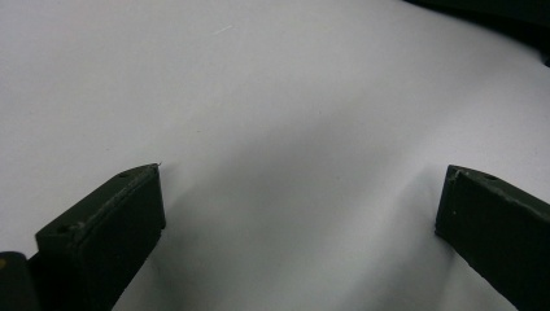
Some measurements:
What's the camera depth reading for the spot at (500, 213)? A rough figure will do. -> 7 cm or so.
depth of the spot at (175, 110)
A rough figure will do. -> It's about 13 cm away.
what is distance of the spot at (306, 165) to the camera
A rough figure will do. -> Around 11 cm.
hey which is further back, the spot at (190, 52) or the spot at (405, 134) -> The spot at (190, 52), by depth.
What's the spatial distance between the spot at (175, 110) and the spot at (213, 174)? A rough figure will do. -> My estimate is 4 cm.
